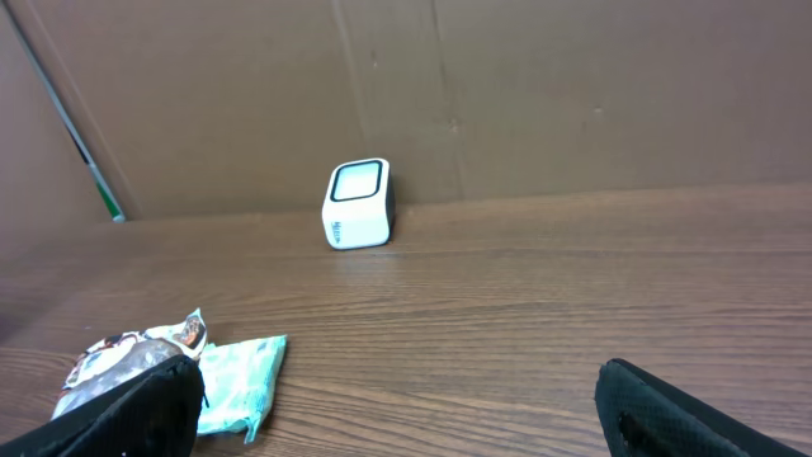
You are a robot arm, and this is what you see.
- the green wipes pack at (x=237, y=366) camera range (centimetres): 33.8
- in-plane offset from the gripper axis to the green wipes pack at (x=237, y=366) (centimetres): 13.7 left and 17.4 down
